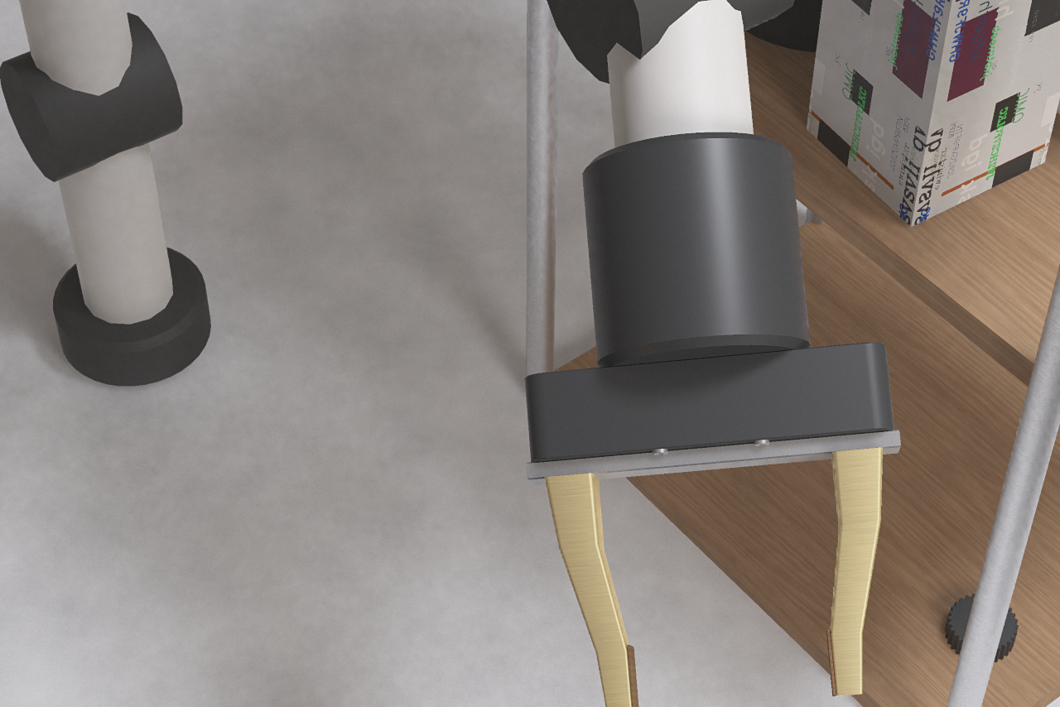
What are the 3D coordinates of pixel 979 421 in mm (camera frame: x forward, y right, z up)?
(1182, 238, -36)

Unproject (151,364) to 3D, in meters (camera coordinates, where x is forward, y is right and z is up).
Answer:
(1.200, -0.204, -0.006)

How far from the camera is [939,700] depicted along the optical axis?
41.91 inches

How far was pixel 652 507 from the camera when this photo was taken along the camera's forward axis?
3.804 feet

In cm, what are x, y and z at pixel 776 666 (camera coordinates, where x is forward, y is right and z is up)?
(109.3, 12.1, -15.4)

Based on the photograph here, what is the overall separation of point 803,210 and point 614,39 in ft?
1.823

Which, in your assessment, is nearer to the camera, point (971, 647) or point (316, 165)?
point (971, 647)

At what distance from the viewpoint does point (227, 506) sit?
1.159 metres

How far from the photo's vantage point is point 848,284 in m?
1.249

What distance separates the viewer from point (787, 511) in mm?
1141

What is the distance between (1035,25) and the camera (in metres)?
0.842

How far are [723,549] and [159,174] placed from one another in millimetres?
430

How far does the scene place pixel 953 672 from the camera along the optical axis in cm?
107.5

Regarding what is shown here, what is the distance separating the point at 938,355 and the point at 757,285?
50.4 cm

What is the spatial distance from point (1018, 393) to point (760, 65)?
32.6cm

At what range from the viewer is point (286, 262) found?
50.33 inches

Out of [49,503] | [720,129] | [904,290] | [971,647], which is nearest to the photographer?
[720,129]

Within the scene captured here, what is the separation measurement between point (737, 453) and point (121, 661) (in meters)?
0.457

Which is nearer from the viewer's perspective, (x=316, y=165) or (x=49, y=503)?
(x=49, y=503)

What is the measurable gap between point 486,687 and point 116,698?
0.589 ft

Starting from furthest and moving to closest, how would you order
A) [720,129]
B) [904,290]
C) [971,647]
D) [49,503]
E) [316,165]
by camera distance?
[316,165], [904,290], [49,503], [971,647], [720,129]

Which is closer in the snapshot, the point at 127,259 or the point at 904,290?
the point at 127,259

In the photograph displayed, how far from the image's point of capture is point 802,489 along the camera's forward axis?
3.775 feet
